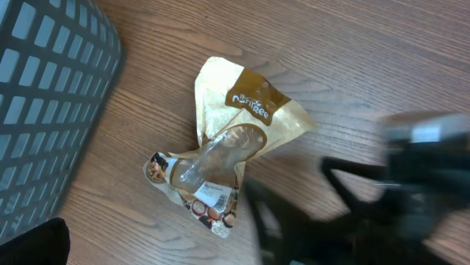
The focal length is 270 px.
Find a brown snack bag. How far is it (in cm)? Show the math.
Location: (250, 119)
Edge pixels: (177, 202), (268, 83)
Size in pixels = sqrt((268 - 177)^2 + (202 - 83)^2) = 150 px
Physical size ≈ 18.8 cm
Distance from the camera = focal length * physical size / size in pixels = 270 * 18.8 / 150 = 33.8 cm
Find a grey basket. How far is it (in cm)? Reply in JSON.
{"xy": [33, 53], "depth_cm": 23.6}
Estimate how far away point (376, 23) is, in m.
0.355
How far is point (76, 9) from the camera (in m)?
0.256
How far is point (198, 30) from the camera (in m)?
0.393
